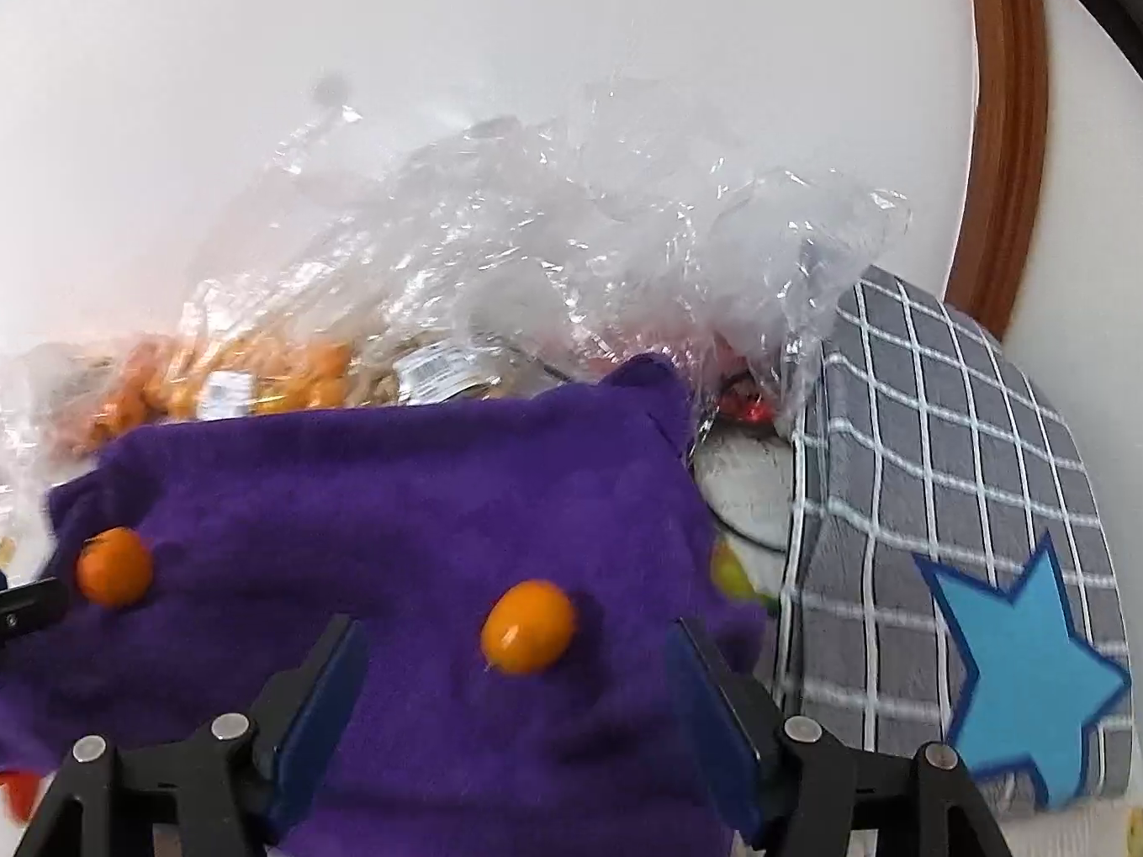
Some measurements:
From the camera's view, a person staring at the stem at (x=95, y=538) hears 'look at the smaller oval orange at (x=526, y=624)'. Which way do they turn, right or left? right
To keep a napkin apart from the stem at (x=95, y=538), which side of the photo, left or right, should it be placed on? right
